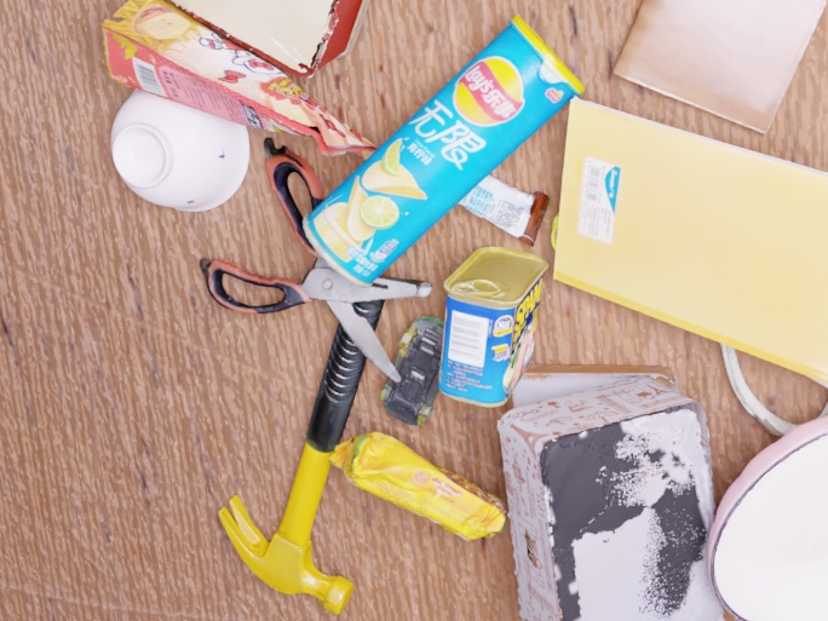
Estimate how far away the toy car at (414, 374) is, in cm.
86.7
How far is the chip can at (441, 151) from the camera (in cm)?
77.8
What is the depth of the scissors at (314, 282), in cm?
86.6
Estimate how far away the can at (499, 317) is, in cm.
80.6
